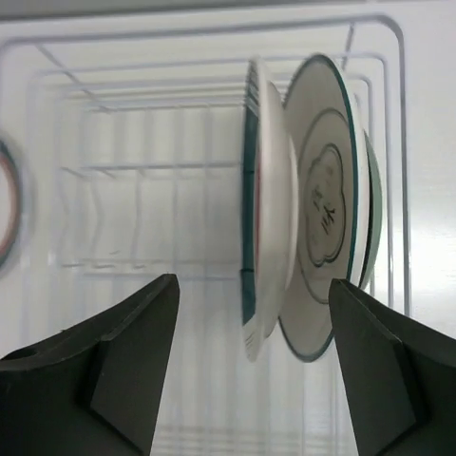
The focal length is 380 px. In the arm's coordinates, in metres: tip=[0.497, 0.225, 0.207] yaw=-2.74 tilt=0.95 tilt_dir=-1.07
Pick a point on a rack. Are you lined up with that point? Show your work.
Rack: pixel (275, 406)
Going straight down, the gripper lands at: (281, 273)
Gap right in the picture: about -0.008 m
Gap up in the picture: about -0.128 m
Picture right, in the arm's axes = (cos(yaw), sin(yaw)) = (cos(-2.74), sin(-2.74)) = (-0.920, -0.391)
Picture up, in the arm's axes = (-sin(yaw), cos(yaw)) = (0.391, -0.920)
Move = gap right * picture right + gap up * picture up = -0.008 * (-0.920, -0.391) + (-0.128) * (0.391, -0.920) = (-0.043, 0.121) m
Goal = tip + move = (0.497, 0.225) + (-0.043, 0.121) = (0.454, 0.346) m
Distance to move = sqrt((-0.043)^2 + 0.121^2) = 0.128 m
Lined up (within 0.02 m)? 0.128 >= 0.02, so no
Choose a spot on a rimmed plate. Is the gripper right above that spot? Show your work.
Rimmed plate: pixel (321, 109)
Going straight down, the gripper lands at: (281, 273)
Gap right in the picture: about 0.034 m
Gap up in the picture: about 0.106 m
Picture right, in the arm's axes = (cos(yaw), sin(yaw)) = (cos(-2.74), sin(-2.74)) = (-0.920, -0.391)
Picture up, in the arm's axes = (-sin(yaw), cos(yaw)) = (0.391, -0.920)
Move = gap right * picture right + gap up * picture up = 0.034 * (-0.920, -0.391) + 0.106 * (0.391, -0.920) = (0.010, -0.111) m
Goal = tip + move = (0.497, 0.225) + (0.010, -0.111) = (0.507, 0.114) m
Distance to move = sqrt(0.010^2 + (-0.111)^2) = 0.111 m
Lined up (within 0.02 m)? 0.111 >= 0.02, so no
